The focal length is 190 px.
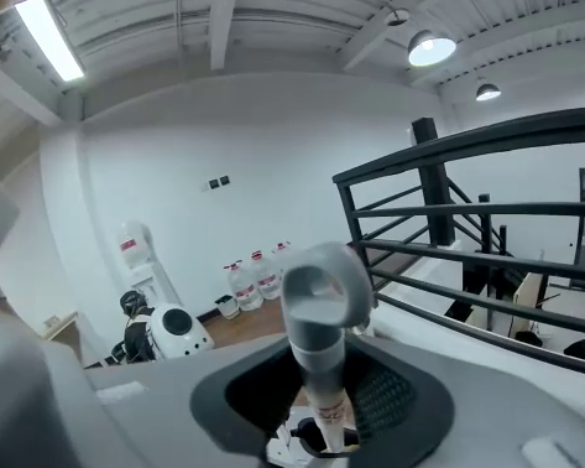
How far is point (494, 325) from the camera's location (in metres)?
1.55

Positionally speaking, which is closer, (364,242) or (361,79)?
(364,242)

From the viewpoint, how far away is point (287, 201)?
218.8cm

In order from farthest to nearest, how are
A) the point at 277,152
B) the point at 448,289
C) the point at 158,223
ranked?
the point at 277,152, the point at 158,223, the point at 448,289

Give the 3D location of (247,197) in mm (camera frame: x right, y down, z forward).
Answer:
(-488, -394, 2044)

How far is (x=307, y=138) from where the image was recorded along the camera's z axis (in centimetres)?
217.9

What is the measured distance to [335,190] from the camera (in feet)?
7.81

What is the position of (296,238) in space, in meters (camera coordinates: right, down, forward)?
(0.042, 0.051, 2.266)

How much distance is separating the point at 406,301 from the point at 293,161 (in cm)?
187.2

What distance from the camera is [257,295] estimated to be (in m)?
1.95

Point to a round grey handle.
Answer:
[319, 332]

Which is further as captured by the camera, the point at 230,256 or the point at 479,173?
the point at 479,173

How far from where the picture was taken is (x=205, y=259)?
76.77 inches

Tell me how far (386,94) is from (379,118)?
57.4cm

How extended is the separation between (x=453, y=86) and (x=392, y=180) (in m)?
3.22

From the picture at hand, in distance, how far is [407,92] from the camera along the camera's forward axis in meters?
2.67

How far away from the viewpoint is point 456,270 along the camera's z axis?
132.9 cm

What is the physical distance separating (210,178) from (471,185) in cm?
523.8
